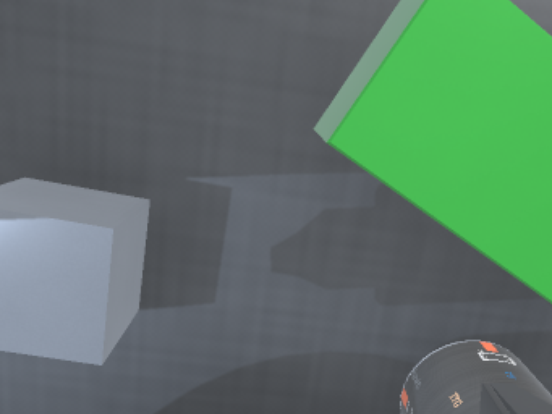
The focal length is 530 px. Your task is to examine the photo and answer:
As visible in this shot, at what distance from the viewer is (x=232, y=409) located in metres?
0.206

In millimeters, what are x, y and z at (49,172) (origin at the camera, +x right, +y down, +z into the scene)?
(-77, -11, 188)

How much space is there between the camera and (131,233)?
170mm

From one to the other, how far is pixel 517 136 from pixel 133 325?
0.483 ft

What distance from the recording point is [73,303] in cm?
15.2

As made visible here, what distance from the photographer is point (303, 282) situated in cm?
19.5

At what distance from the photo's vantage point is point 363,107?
12.7 centimetres

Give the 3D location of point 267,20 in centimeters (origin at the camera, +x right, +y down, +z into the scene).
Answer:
(-0.2, -5.9, 17.8)

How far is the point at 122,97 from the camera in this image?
18.3 cm

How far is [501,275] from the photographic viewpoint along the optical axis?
194 millimetres

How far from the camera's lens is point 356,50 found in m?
0.179
